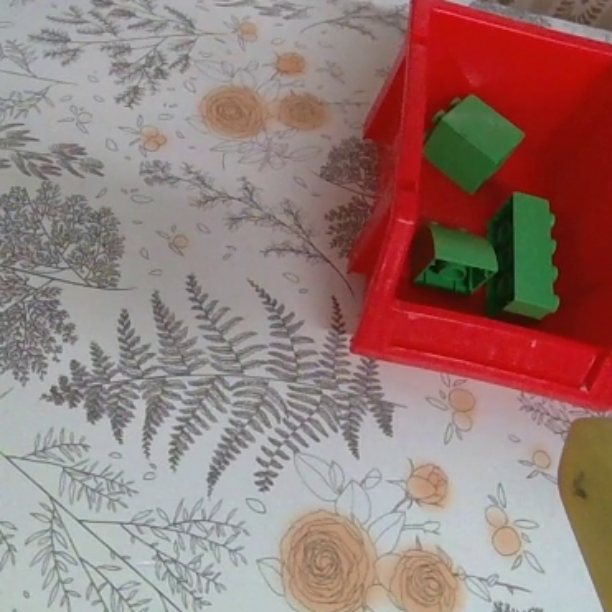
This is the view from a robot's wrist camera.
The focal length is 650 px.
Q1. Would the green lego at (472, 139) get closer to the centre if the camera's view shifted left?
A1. no

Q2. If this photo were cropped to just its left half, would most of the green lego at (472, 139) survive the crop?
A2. no

